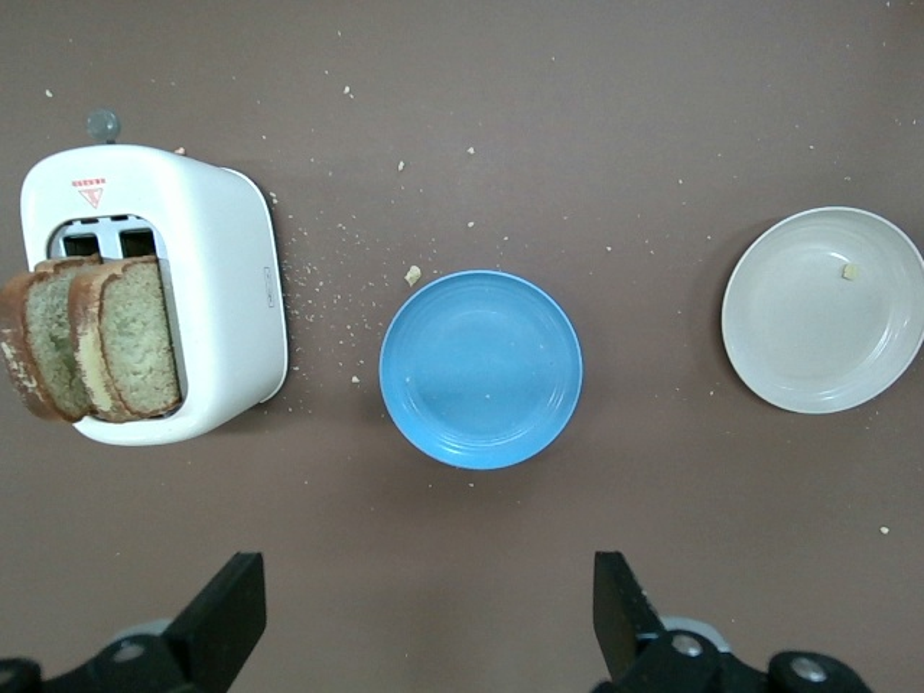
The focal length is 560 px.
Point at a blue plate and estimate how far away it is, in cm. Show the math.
Position in the image: (480, 367)
Edge pixels: (380, 369), (581, 369)
Apparent size = 581 − 380 = 201 px
True size ≈ 19.7 cm
Depth = focal length × true size / apparent size = 560 × 19.7 / 201 = 54.9 cm
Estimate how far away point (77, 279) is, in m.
0.339
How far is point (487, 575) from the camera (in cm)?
60.7
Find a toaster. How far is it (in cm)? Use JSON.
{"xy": [113, 201], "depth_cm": 39.2}
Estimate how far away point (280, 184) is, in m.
0.544
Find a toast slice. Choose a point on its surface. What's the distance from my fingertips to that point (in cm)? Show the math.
Where the fingertips would meet: pixel (431, 564), depth ≈ 16.4 cm
Toast slice: pixel (120, 328), depth ≈ 35.7 cm
Forward = object depth − fingertip depth = 35.7 − 16.4 = 19.3 cm
Right of the fingertips ≈ -21.3 cm
Down from the fingertips ≈ -7.8 cm
Straight-line distance = √(forward² + right² + down²) = √(19.3² + (-21.3)² + (-7.8)²) = 29.8 cm
